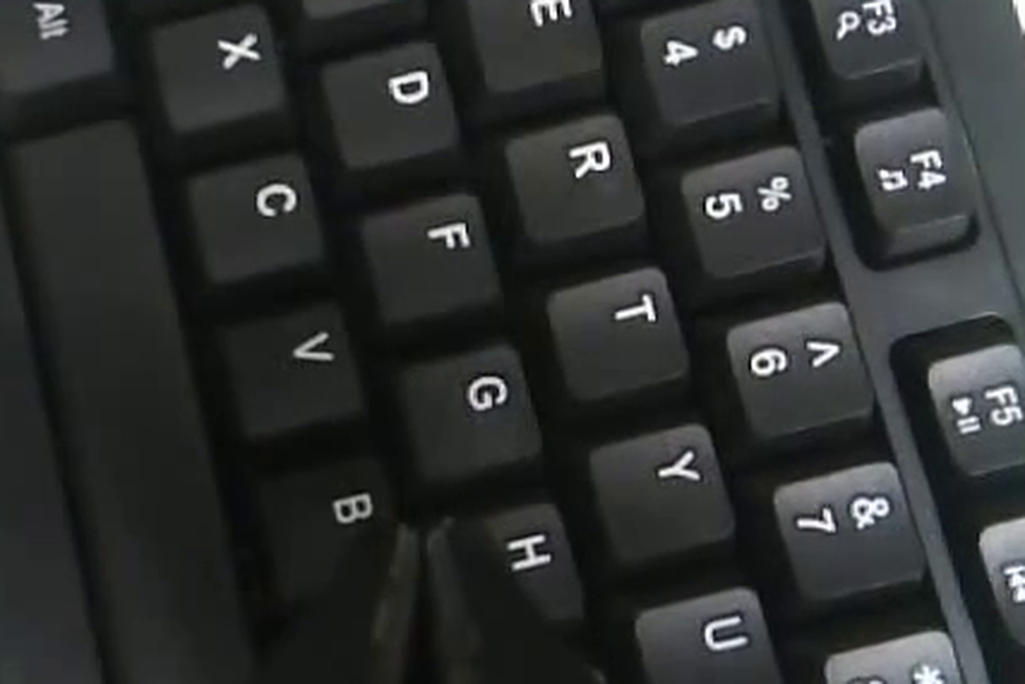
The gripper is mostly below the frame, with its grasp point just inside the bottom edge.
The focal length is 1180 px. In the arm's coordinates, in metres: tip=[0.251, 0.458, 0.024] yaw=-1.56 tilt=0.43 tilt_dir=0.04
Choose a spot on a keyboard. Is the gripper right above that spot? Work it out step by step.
Keyboard: at (577, 183)
Where the gripper would land: (418, 646)
Error right in the image ≈ 0.018 m
Error up in the image ≈ 0.055 m
Image right, in the arm's axes = (cos(yaw), sin(yaw)) = (cos(-1.56), sin(-1.56)) = (0.011, -1.000)
Image up, in the arm's axes = (-sin(yaw), cos(yaw)) = (1.000, 0.011)
Move = error right × image right + error up × image up = 0.018 × (0.011, -1.000) + 0.055 × (1.000, 0.011) = (0.055, -0.017) m
New position = tip + move = (0.251, 0.458) + (0.055, -0.017) = (0.306, 0.441) m
Length of the move = √(0.055² + (-0.017)²) = 0.058 m
Lined up (within 0.02 m)? 0.058 ≥ 0.02, so no
